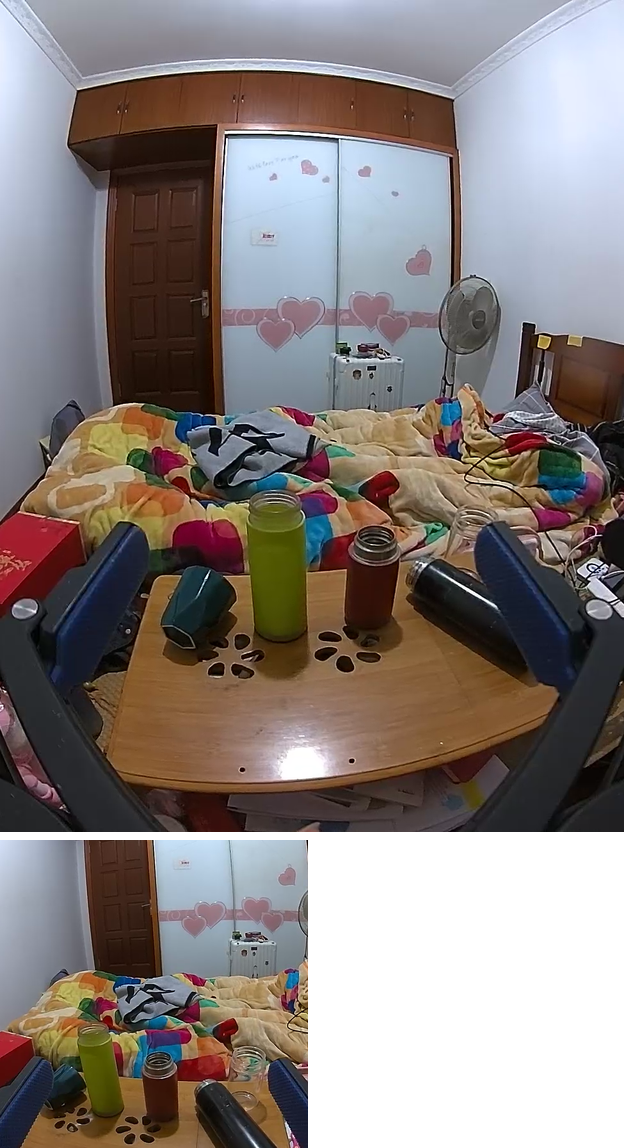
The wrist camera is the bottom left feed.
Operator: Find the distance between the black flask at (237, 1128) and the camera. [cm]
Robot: It's about 33.2 centimetres away.
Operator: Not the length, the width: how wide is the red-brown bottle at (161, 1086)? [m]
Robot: Around 0.058 metres, I'd say.
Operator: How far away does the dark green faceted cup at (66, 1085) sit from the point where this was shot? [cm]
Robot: It's 46.3 centimetres away.
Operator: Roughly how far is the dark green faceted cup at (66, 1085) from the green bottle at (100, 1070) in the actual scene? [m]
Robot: It comes to 0.109 metres.
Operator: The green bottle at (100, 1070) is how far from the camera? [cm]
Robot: 41.4 centimetres or so.
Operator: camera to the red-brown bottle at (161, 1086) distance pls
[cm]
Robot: 40.2 centimetres, roughly.
